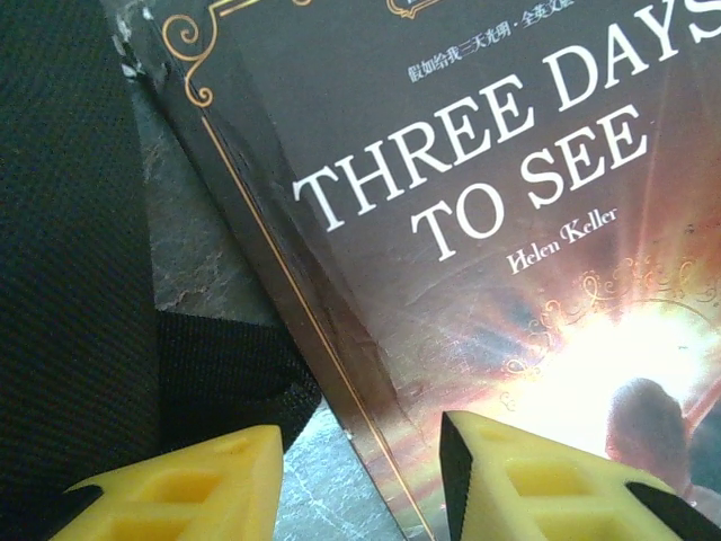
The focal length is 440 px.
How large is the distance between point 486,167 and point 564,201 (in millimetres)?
23

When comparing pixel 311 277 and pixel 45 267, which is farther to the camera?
pixel 311 277

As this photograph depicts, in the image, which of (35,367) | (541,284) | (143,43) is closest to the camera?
(35,367)

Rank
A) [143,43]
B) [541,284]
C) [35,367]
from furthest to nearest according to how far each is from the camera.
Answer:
[541,284], [143,43], [35,367]

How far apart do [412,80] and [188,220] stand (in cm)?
6.0

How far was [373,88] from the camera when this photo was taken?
0.326 feet

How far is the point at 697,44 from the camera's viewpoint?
110 mm

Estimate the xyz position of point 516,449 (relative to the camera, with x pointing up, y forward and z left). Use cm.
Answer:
(-2.9, 7.3, -2.7)

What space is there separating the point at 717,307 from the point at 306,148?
0.408 feet

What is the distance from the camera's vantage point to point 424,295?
0.110m

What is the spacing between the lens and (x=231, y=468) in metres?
0.071

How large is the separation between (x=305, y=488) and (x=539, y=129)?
111 mm

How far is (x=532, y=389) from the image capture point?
121 millimetres

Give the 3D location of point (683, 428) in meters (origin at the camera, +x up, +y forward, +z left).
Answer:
(-0.048, 0.134, -0.100)

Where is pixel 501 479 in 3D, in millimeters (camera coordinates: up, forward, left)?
(-31, 65, -22)

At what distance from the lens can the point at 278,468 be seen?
9.0 cm

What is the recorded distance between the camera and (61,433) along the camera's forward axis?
0.073 meters

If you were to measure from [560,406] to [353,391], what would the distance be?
5.9 centimetres

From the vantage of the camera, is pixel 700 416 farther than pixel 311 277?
Yes

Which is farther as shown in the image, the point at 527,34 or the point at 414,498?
the point at 414,498

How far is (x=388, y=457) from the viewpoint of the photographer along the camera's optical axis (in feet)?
0.402

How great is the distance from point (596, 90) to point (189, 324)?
113 millimetres

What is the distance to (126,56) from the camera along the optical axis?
0.303ft
